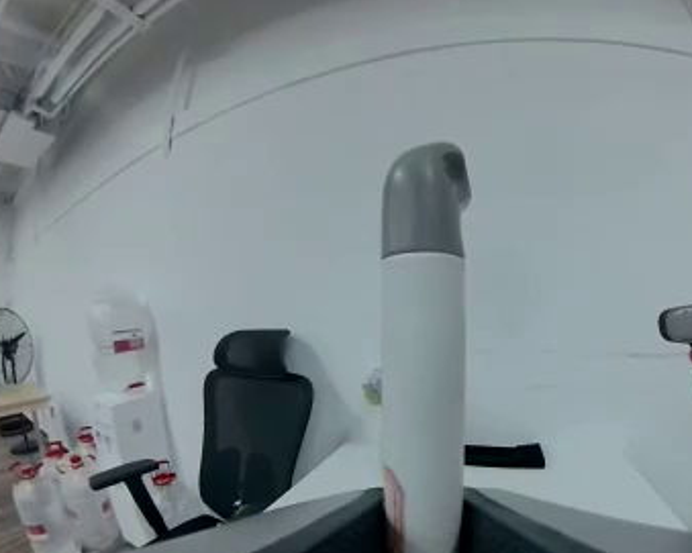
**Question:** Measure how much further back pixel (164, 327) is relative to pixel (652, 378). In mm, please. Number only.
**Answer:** 944

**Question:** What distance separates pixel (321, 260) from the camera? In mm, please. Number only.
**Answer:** 1130

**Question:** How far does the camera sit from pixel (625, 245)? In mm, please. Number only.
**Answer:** 680

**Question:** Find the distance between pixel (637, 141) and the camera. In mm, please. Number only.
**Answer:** 688

